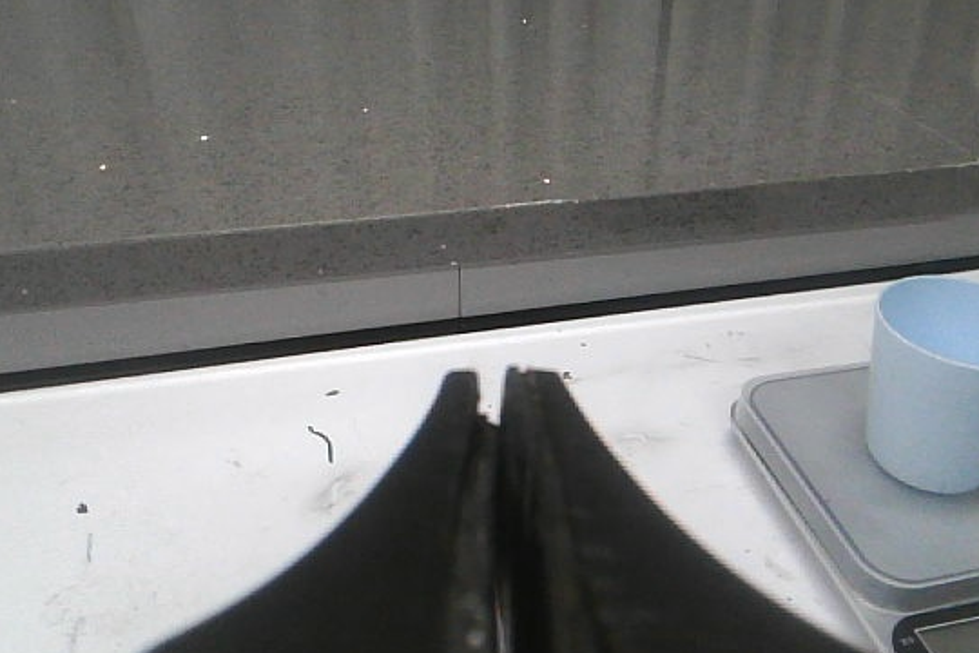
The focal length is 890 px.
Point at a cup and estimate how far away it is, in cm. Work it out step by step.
Position in the image: (930, 394)
Edges: (948, 492), (971, 281)
Size in the image = sqrt((971 - 948)^2 + (492 - 281)^2) = 212 px
True size ≈ 10.0 cm
Depth = focal length * true size / size in the image = 890 * 10.0 / 212 = 42.0 cm
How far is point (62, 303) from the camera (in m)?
0.533
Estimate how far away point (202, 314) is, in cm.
55.8
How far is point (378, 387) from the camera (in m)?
0.553
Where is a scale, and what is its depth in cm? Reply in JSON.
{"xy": [967, 584], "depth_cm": 38.5}
